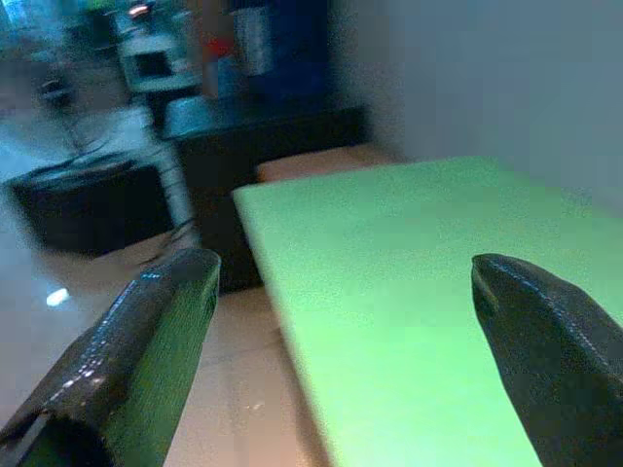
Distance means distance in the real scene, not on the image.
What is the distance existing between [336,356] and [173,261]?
27.9 cm

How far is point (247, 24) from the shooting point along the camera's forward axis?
1.079 m

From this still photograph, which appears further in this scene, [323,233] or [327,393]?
[323,233]

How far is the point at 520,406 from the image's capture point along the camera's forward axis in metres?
0.080

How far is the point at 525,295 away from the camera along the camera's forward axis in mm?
79

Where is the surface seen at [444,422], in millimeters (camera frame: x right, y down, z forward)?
(94, 137, 287)

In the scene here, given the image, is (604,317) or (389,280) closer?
(604,317)

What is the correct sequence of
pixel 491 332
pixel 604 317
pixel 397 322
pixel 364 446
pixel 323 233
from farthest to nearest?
1. pixel 323 233
2. pixel 397 322
3. pixel 364 446
4. pixel 491 332
5. pixel 604 317

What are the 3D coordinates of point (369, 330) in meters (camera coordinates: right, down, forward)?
(0.050, 0.088, 0.365)

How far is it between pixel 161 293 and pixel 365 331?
12.26 inches

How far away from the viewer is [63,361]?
6.0 centimetres

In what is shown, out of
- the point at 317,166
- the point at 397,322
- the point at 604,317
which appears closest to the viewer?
the point at 604,317

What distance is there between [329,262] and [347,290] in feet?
0.172

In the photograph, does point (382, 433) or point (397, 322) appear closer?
point (382, 433)

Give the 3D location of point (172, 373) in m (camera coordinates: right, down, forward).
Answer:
(-0.027, 0.026, 0.074)

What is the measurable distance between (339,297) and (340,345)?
6.3cm

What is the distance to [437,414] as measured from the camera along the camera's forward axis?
29.2 centimetres

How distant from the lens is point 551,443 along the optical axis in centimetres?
7.0

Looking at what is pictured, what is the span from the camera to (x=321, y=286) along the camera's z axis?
1.376ft

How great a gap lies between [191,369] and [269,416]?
864 mm

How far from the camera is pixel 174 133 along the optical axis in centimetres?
92.2

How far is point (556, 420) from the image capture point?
69 millimetres
